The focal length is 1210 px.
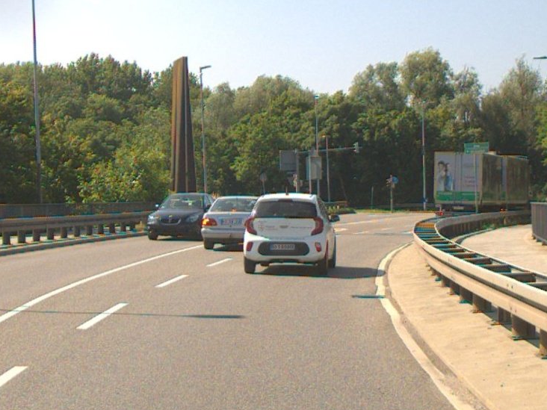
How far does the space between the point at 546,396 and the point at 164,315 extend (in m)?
7.24

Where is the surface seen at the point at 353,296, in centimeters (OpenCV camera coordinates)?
(121, 134, 1856)

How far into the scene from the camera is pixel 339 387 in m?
9.92

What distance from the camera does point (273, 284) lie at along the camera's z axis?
21.1 meters

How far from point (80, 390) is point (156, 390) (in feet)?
2.10

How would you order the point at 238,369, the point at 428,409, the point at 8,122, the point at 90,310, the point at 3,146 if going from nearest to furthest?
the point at 428,409
the point at 238,369
the point at 90,310
the point at 3,146
the point at 8,122

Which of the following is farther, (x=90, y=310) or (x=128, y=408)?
(x=90, y=310)

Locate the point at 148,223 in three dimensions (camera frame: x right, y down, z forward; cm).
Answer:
(-481, 67, 4614)

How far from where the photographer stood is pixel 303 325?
1438 cm

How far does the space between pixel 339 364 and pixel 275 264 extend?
457 inches

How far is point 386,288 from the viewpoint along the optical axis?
19.5m

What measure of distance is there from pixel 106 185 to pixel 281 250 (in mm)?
33418

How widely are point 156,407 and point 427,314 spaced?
22.2ft

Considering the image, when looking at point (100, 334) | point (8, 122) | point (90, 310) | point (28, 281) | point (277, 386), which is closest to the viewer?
point (277, 386)

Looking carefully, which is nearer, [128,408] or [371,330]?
[128,408]

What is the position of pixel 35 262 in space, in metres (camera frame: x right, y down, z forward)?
(-5.27, 1.21, 26.52)

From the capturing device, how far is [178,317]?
15.0 m

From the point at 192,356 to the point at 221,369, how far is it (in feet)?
2.43

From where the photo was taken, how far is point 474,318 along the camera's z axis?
13.9 meters

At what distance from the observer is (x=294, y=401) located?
29.8 feet

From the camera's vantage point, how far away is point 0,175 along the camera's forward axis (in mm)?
42925

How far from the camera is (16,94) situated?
153ft

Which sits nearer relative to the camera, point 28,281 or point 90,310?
point 90,310
